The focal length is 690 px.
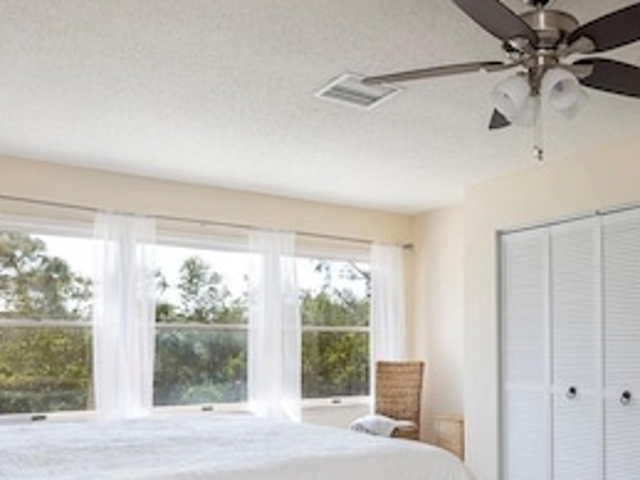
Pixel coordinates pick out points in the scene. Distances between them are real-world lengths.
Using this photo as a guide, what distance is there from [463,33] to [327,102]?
1.07 metres

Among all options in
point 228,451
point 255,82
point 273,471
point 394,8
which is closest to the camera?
point 273,471

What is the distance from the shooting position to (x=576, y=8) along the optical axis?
9.13ft

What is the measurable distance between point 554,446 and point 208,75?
3.29m

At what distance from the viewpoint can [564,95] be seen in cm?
236

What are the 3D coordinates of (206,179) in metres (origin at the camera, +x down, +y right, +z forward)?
(-0.43, -0.83, 5.78)

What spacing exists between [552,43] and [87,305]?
4.12 m

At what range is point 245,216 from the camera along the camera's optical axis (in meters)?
6.10

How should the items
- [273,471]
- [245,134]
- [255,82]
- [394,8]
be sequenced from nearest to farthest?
[273,471]
[394,8]
[255,82]
[245,134]

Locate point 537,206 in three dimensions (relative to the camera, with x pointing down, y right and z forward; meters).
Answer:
(-0.24, 1.59, 4.95)

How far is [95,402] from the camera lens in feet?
17.4

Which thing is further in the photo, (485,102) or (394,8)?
(485,102)

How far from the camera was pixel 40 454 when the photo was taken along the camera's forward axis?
2.52 metres

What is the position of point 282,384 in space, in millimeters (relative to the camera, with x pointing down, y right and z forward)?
(1246, -290, 5931)

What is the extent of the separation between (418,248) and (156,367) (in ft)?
8.73

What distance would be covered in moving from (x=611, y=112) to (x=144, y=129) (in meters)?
2.78

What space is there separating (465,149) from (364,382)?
2.66 metres

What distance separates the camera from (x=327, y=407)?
6.19m

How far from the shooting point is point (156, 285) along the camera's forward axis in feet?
18.7

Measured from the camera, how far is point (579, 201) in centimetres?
460

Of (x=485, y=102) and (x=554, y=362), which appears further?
(x=554, y=362)

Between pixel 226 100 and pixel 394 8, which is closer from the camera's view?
pixel 394 8

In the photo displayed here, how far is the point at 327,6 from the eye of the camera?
297 centimetres
